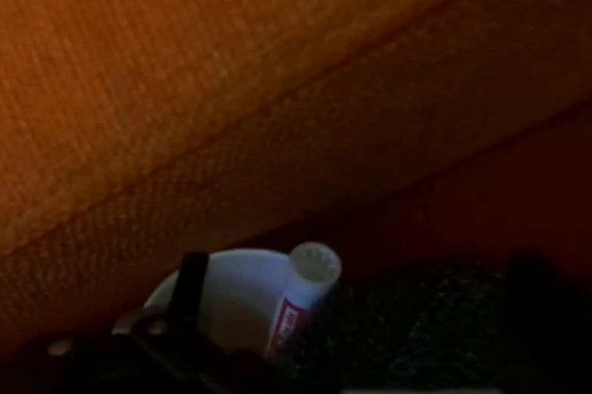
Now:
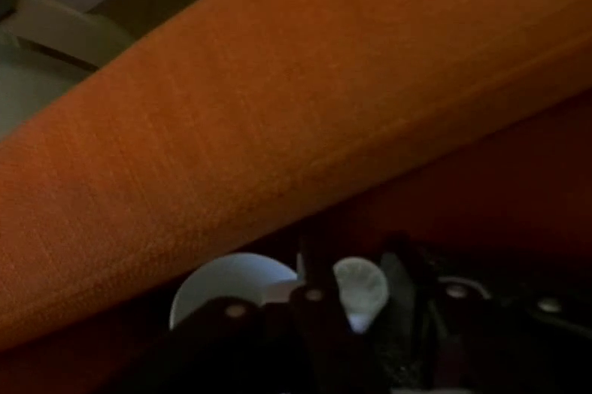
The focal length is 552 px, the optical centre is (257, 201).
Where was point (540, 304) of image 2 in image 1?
on the gripper
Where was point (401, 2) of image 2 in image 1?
out of view
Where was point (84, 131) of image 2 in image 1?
out of view
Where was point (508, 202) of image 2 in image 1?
[558, 211]
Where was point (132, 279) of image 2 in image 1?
[7, 286]
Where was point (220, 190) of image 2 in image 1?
[153, 97]
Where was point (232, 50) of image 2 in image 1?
out of view
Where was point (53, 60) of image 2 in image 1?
out of view
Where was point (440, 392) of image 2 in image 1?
on the gripper
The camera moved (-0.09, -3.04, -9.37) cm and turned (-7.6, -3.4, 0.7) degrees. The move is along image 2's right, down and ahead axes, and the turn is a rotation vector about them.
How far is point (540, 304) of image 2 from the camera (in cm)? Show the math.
Match in image 1: it moves with the camera, so can't triangulate
Estimated depth ≈ 12.1 cm
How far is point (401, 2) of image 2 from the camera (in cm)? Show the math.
Match in image 1: out of view, so can't triangulate
Estimated depth ≈ 16.8 cm
